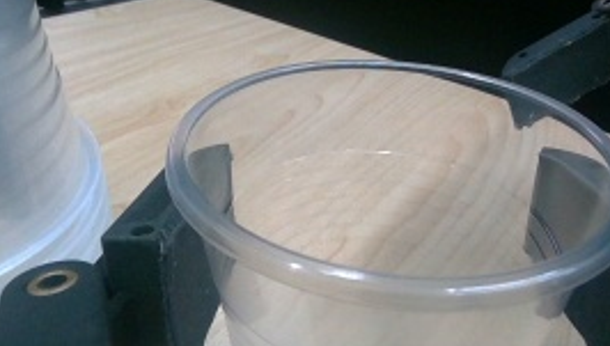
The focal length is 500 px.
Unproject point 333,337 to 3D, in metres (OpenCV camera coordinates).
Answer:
(0.004, 0.021, 0.063)

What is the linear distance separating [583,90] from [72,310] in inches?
6.58

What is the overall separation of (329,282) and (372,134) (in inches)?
2.61

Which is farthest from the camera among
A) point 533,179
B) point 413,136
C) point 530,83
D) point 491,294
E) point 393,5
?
point 393,5

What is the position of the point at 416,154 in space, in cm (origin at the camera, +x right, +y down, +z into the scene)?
(2.7, -0.4, 11.9)

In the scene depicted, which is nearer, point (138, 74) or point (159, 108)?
point (159, 108)

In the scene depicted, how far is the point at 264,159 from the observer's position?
10.5 centimetres

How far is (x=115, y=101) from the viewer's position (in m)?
0.33

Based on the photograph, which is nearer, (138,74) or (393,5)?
(138,74)

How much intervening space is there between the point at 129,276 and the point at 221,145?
0.097 feet

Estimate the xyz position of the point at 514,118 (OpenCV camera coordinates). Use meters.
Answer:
(0.043, -0.011, 0.098)

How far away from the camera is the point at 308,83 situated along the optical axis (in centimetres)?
10.4

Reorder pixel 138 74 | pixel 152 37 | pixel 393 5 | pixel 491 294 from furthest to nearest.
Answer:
pixel 393 5, pixel 152 37, pixel 138 74, pixel 491 294

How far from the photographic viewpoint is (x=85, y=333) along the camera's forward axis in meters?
0.06

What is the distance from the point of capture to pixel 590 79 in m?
0.16

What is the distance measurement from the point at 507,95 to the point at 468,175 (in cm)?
2.2

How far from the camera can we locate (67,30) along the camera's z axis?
1.379 feet

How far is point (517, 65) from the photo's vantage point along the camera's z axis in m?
0.16

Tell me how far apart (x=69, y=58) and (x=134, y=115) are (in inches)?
4.08

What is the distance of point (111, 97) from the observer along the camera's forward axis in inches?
13.01

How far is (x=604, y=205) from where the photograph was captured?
0.07 metres

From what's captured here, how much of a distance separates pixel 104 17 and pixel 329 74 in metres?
0.41

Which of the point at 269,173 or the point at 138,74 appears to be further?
the point at 138,74
